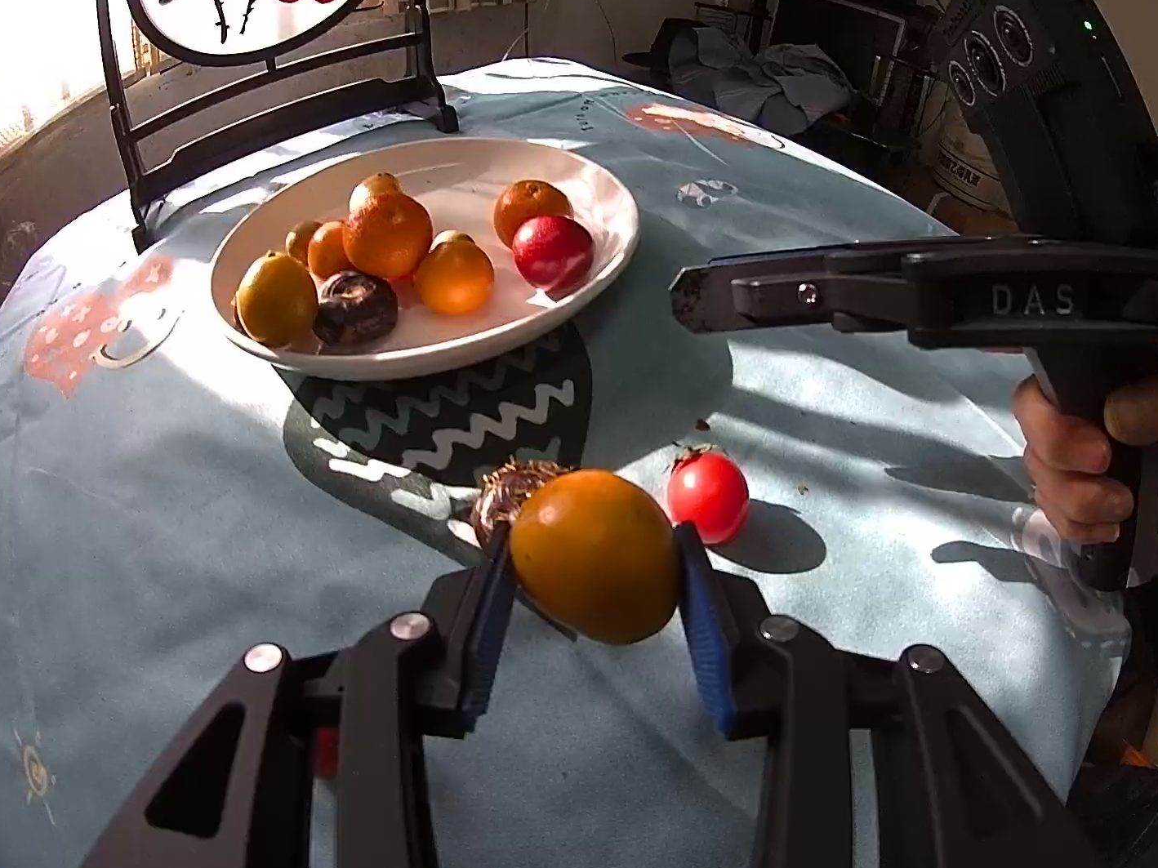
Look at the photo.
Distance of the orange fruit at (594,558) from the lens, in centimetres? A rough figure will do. Around 10 cm
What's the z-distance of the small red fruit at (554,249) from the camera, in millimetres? Around 231 mm
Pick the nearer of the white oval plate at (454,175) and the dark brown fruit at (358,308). The dark brown fruit
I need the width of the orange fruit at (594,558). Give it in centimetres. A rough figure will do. Around 4 cm
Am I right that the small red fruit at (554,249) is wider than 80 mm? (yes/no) No
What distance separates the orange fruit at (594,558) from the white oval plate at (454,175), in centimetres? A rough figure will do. Around 34 cm
